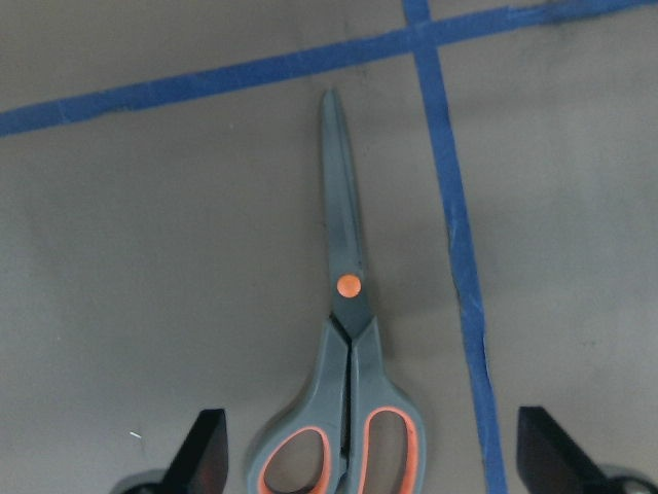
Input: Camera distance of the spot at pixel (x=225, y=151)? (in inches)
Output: 7.7 in
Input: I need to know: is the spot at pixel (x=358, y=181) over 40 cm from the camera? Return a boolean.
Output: False
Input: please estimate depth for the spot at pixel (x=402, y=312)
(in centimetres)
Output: 21.1 cm
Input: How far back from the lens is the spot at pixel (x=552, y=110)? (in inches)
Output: 7.9 in
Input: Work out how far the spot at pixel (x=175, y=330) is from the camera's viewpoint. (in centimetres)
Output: 20.6 cm
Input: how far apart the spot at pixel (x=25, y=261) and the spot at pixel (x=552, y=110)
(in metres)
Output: 0.231 m
